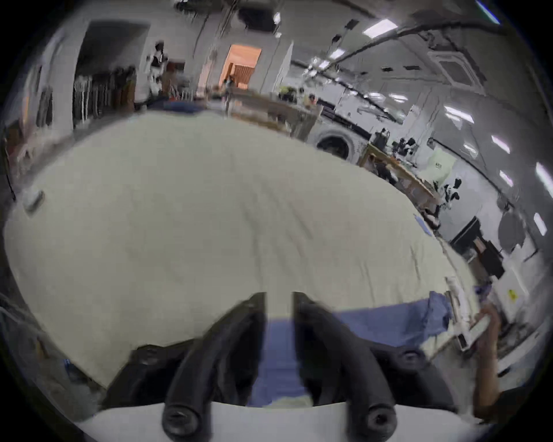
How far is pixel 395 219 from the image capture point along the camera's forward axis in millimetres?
624

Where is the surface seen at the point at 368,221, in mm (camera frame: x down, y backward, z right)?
(-1, -497, 307)

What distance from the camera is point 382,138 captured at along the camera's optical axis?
179.4cm

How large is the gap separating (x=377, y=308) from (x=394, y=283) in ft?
0.41

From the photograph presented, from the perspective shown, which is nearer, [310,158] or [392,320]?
[392,320]

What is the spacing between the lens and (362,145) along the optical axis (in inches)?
55.92

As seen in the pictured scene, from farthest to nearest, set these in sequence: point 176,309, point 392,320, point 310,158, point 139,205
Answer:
point 310,158, point 392,320, point 139,205, point 176,309

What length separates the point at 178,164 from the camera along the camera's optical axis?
1.070 feet

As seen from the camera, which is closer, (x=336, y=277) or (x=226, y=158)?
(x=336, y=277)

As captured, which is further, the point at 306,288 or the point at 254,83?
the point at 254,83

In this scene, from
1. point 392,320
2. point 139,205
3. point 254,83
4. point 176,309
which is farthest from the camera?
point 254,83

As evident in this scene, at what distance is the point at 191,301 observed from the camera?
0.550 ft

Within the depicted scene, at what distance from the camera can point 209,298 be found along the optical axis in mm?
180

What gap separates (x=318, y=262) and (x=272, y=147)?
1.647ft

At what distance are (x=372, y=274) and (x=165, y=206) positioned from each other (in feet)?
1.49

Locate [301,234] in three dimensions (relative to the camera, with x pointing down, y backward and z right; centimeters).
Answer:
(2.7, -32.9, 5.0)

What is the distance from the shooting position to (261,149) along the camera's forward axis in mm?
555

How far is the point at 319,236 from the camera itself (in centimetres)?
35.0

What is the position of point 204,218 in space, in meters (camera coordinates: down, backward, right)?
(-0.004, -0.259, -0.120)

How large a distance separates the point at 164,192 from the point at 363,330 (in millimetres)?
447

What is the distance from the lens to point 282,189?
16.49 inches

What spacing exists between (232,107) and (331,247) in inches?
81.47

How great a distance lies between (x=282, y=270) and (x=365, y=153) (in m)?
1.88
